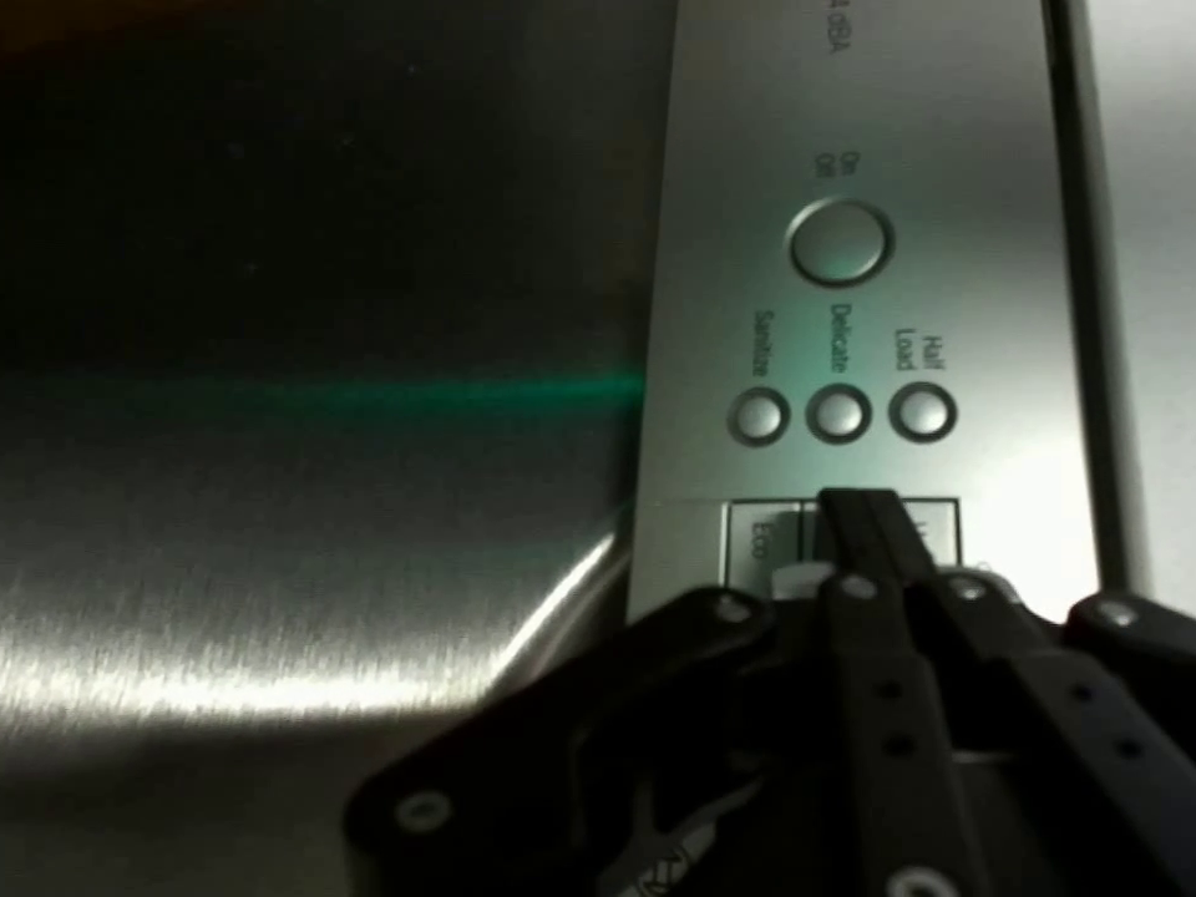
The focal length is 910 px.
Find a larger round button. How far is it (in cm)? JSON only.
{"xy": [840, 234], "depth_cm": 20.4}
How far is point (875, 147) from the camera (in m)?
0.21
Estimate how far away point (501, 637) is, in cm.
20.3
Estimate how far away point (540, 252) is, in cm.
23.7
